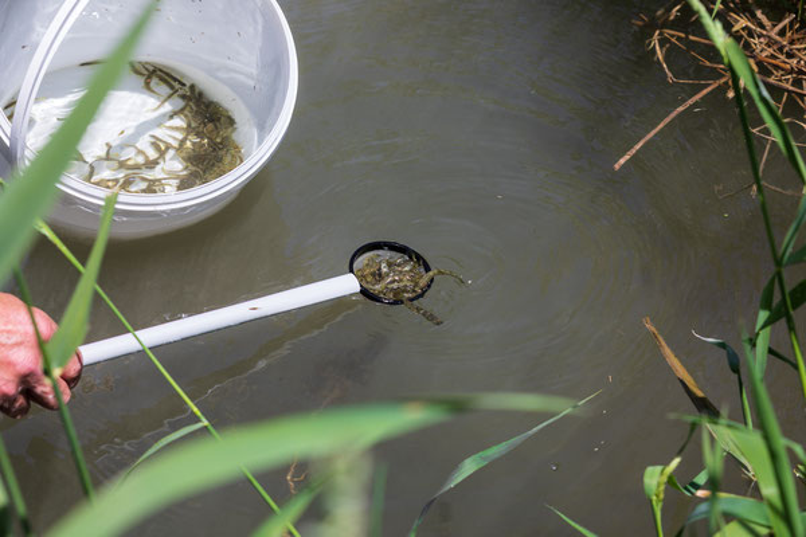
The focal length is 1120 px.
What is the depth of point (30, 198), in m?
0.42
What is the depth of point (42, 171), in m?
0.42
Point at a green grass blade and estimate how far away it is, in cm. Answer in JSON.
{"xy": [155, 361], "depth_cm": 65.8}
